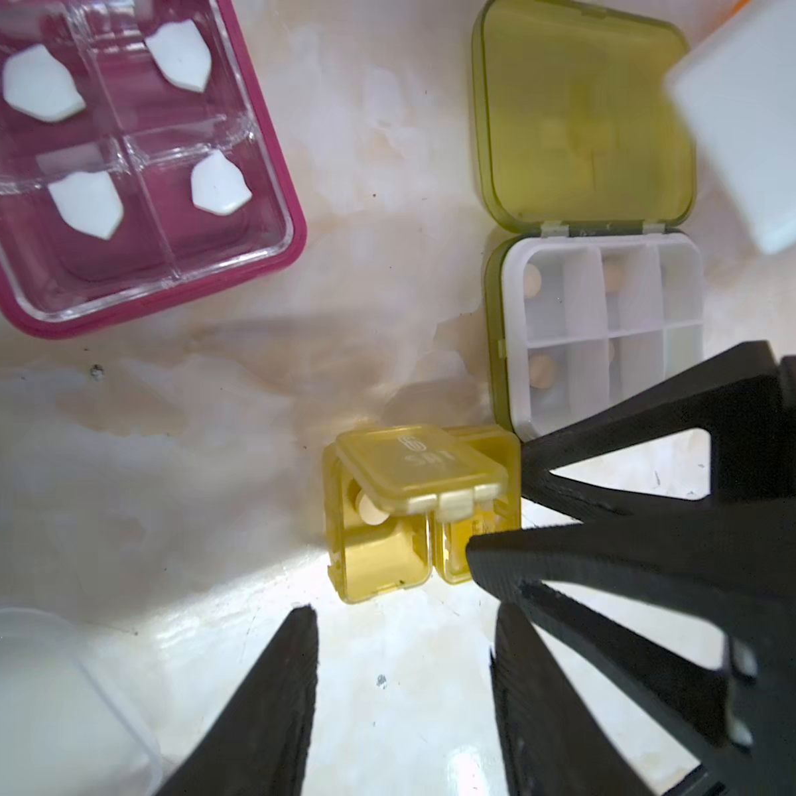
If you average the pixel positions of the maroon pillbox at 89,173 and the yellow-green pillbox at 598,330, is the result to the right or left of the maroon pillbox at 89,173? right
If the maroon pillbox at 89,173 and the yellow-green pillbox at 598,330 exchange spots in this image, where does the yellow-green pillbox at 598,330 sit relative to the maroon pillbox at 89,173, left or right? left
